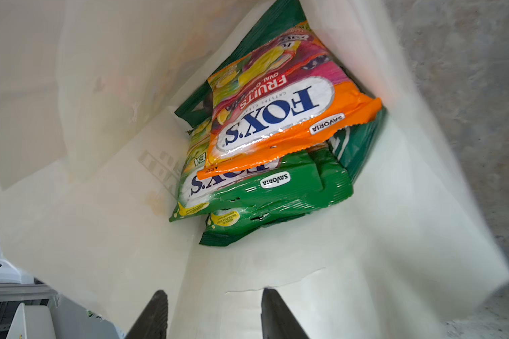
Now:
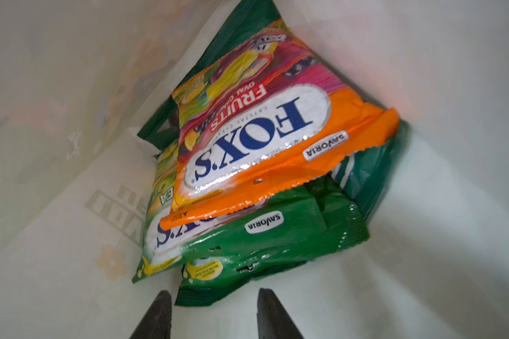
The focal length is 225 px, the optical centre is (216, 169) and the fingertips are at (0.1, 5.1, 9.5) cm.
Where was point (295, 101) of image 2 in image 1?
[308, 89]
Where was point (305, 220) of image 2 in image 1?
[307, 180]
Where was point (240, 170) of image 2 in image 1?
[260, 139]
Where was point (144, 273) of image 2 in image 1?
[179, 214]
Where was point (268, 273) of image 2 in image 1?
[274, 222]
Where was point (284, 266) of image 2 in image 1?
[287, 217]
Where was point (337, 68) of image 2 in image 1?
[344, 65]
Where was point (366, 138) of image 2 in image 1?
[355, 118]
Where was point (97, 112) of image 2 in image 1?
[151, 89]
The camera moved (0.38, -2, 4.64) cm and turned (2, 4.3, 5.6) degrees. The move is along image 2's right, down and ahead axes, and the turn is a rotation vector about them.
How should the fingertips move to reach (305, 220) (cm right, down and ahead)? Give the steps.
In image 1: (307, 180)
Lens distortion: small
Corrected for the turn = (307, 180) rotated by (-2, -4.3, -5.6) degrees = (289, 180)
Disparity in y = 180 - 220 = -40 px
Pixels from centre = 180 - 169 = 11 px
Depth = (focal length · move down - pixels from centre · move ahead) / disparity = (225 · (-2) - 11 · 4.64) / (-40) = (-450 - 51.04) / (-40) = -501.04 / (-40) = 12.5 cm
Right of the camera ≈ 5.0 cm
Down from the camera ≈ 2.6 cm
Offset = (right, down, depth) - fingertips = (5.0, 2.6, 12.5) - (0.1, 5.1, 9.5) = (4.9, -2.5, 3.0) cm
Would closing now pinch that exact spot? no
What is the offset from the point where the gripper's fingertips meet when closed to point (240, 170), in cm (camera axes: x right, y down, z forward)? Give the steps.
In image 1: (260, 139)
Lens distortion: small, but non-square pixels can throw off triangulation
Depth ≈ 13.4 cm
Right of the camera = (x - centre x) · depth / focal length = (240 - 216) · 13.4 / 225 = 1.4 cm
Down from the camera = (y - centre y) · depth / focal length = (170 - 169) · 13.4 / 225 = 0.1 cm
Offset = (right, down, depth) - fingertips = (1.4, 0.1, 13.4) - (0.1, 5.1, 9.5) = (1.3, -5.0, 3.9) cm
Would closing now pinch that exact spot? no
